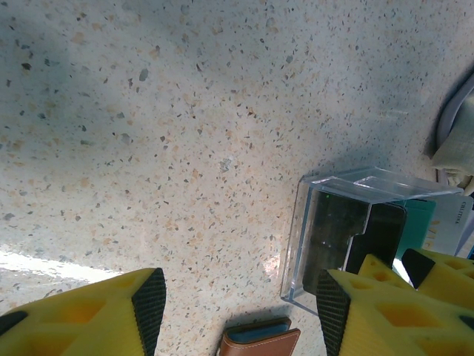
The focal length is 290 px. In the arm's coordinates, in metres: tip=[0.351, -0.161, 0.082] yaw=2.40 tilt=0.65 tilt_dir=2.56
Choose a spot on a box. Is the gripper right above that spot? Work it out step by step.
Box: pixel (348, 230)
Spot straight below the gripper: (157, 203)
Gap right in the image ≈ 0.114 m
Gap up in the image ≈ -0.038 m
Image right, in the arm's axes = (cos(yaw), sin(yaw)) = (cos(2.40), sin(2.40)) = (-0.737, 0.675)
Image up, in the arm's axes = (-sin(yaw), cos(yaw)) = (-0.675, -0.737)
Move = gap right · image right + gap up · image up = 0.114 · (-0.737, 0.675) + (-0.038) · (-0.675, -0.737) = (-0.058, 0.105) m
New position = tip + move = (0.351, -0.161) + (-0.058, 0.105) = (0.293, -0.056) m
Distance to move = √((-0.058)² + 0.105²) = 0.120 m
Lined up (within 0.02 m)? 0.120 ≥ 0.02, so no
